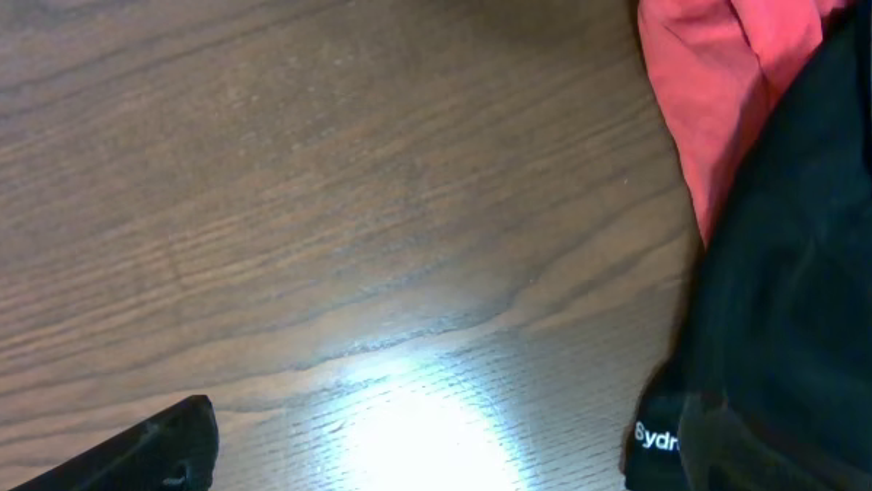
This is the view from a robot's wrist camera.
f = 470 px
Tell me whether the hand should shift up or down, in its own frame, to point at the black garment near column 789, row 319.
down
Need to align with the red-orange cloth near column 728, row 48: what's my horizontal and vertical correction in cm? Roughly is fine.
right 13, up 7
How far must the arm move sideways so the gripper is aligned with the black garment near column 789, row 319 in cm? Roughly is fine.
right 17
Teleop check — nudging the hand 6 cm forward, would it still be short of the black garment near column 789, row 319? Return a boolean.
True
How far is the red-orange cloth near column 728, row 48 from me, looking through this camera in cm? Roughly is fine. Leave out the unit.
22
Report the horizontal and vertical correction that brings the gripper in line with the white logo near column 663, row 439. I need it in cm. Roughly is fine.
right 12, down 12
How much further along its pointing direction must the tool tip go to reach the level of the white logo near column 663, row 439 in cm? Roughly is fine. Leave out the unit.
12
